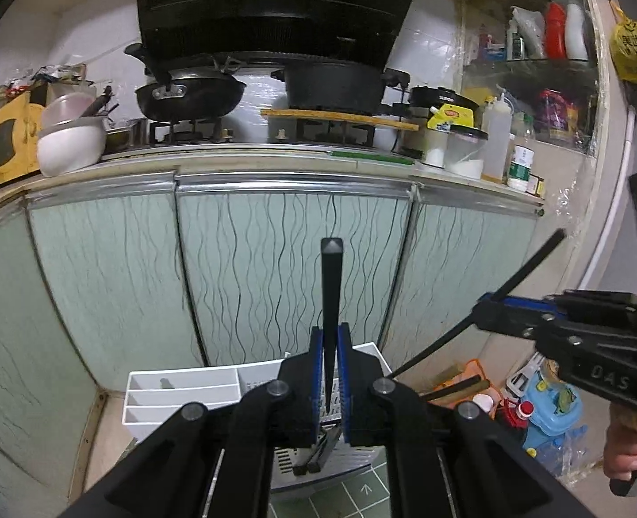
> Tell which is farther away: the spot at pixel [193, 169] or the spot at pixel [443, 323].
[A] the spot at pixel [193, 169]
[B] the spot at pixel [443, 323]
[B]
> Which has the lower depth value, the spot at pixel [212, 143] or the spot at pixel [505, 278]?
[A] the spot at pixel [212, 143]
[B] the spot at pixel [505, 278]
[A]
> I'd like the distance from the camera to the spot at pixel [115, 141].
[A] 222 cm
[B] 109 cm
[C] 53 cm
[C]
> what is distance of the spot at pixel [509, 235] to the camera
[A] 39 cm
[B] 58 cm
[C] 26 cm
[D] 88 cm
[B]
